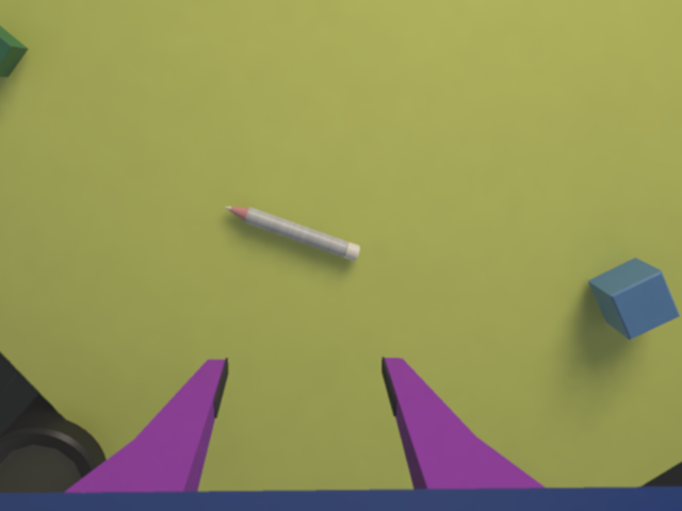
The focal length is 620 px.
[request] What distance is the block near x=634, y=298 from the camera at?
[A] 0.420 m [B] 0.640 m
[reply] [A] 0.420 m
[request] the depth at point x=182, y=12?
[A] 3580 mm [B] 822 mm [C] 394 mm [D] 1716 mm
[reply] [C] 394 mm
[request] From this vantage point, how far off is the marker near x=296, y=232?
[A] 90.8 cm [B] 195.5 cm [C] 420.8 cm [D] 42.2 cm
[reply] [D] 42.2 cm
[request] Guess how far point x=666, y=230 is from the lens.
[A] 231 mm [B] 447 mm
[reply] [B] 447 mm
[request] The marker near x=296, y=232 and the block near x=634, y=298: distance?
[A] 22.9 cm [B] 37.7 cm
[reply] [A] 22.9 cm
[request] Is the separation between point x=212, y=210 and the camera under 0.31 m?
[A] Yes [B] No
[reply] [B] No
